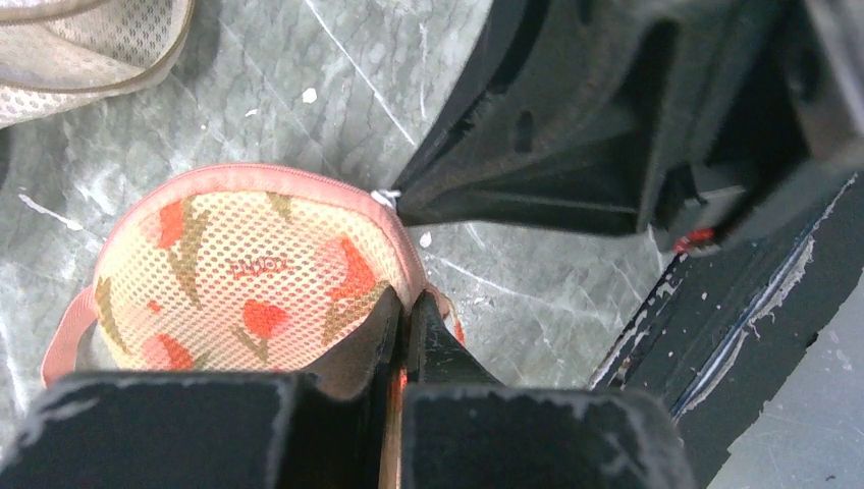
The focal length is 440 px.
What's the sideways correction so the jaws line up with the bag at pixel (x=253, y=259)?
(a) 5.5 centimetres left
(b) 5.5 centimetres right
(a)
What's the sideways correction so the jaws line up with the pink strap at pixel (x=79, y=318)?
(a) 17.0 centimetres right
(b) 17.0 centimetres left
(b)
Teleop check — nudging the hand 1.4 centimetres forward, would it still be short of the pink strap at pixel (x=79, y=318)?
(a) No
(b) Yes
(b)
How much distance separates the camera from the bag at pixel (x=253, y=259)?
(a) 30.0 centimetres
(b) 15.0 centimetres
(b)
